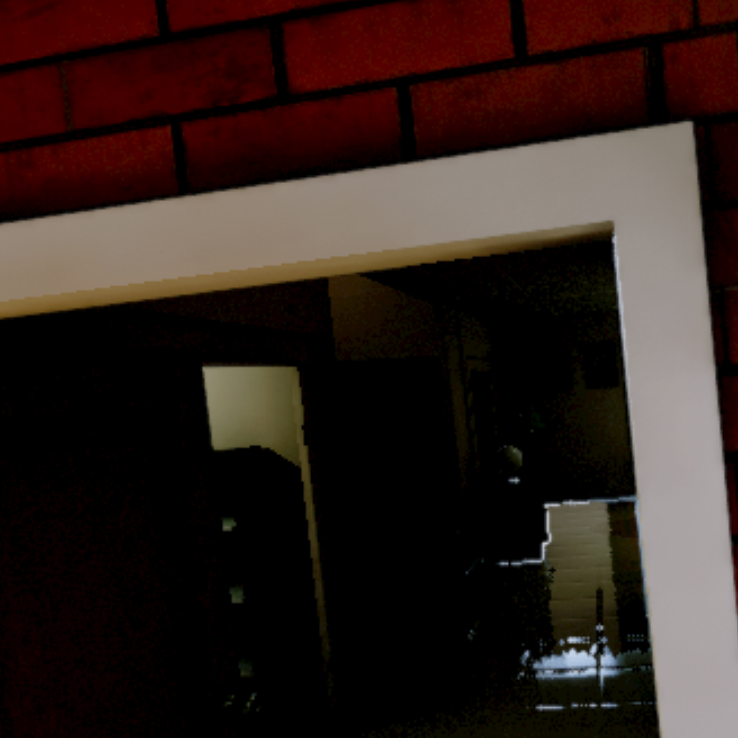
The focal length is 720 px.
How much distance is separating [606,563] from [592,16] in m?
6.59

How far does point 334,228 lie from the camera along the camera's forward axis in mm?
1144

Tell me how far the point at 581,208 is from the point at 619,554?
6832 millimetres

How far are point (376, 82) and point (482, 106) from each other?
0.17 m

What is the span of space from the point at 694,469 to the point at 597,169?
45cm

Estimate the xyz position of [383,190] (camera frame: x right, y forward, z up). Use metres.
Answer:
(0.03, 1.12, 0.27)

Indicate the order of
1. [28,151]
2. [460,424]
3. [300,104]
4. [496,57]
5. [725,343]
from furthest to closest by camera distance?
[460,424]
[28,151]
[300,104]
[496,57]
[725,343]

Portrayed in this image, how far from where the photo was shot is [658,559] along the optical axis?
3.21ft

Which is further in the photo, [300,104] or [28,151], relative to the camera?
[28,151]

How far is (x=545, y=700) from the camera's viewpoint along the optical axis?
13.2 feet

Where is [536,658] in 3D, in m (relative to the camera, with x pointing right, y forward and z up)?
(1.17, 4.70, -1.99)

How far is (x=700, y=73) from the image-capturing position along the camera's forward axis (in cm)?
100

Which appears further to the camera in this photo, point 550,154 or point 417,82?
point 417,82

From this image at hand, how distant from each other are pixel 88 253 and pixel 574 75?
81 centimetres

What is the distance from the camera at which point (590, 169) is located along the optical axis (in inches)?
40.1

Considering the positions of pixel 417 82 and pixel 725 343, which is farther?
pixel 417 82

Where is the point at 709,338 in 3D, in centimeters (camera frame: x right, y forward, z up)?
(49, 96, 4)

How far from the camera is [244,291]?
346 cm

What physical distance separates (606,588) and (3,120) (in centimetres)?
585

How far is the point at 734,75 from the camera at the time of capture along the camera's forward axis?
0.99 metres

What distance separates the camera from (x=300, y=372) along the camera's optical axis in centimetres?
419

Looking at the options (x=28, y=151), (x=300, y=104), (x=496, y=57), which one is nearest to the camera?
(x=496, y=57)

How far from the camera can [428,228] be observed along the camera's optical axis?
1.10m
